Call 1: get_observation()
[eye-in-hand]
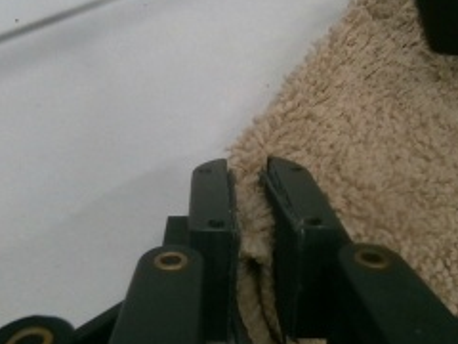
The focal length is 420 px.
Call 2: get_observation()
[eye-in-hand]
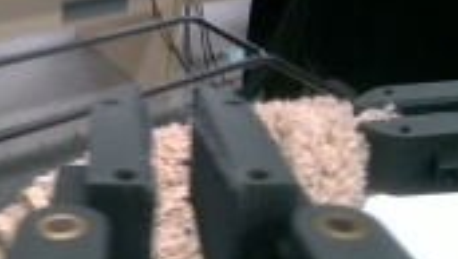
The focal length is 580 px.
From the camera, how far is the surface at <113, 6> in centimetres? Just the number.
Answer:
164.9
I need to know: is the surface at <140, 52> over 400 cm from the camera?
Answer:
no
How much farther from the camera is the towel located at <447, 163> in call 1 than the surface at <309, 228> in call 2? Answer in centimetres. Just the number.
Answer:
4.3
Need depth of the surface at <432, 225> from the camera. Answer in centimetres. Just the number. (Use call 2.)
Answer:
62.2
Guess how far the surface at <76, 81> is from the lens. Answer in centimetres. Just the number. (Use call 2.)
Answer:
195.9
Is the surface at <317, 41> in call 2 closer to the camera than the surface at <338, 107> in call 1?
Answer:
no
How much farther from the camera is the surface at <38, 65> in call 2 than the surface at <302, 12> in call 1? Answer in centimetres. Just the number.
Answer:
184.8
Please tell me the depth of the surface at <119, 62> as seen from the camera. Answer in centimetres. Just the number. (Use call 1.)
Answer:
13.3
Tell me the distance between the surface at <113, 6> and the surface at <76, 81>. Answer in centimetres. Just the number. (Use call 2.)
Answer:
41.3
